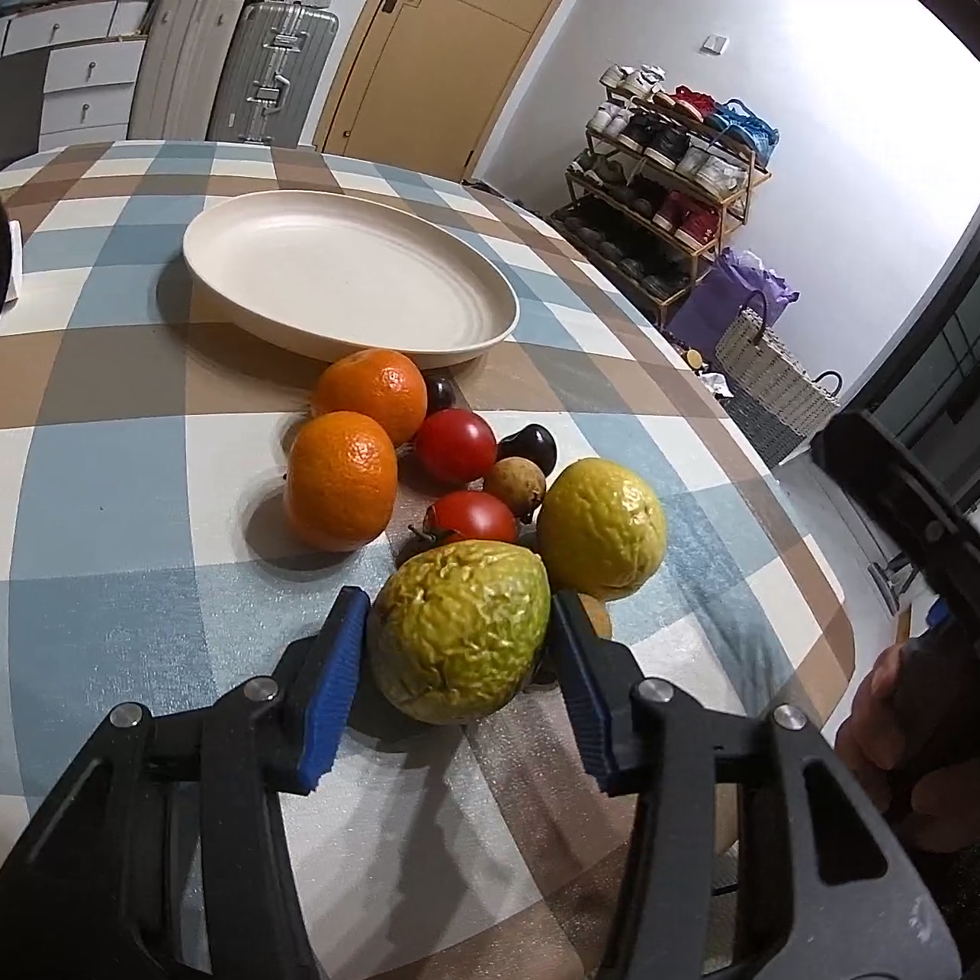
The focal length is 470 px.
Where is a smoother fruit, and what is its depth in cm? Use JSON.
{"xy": [341, 486], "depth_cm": 12.3}
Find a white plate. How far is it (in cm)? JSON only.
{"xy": [328, 277], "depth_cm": 25.3}
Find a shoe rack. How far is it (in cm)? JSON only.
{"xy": [730, 208], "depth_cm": 122.3}
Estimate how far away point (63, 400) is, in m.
0.135
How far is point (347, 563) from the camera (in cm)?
14.9
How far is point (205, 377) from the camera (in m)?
0.174
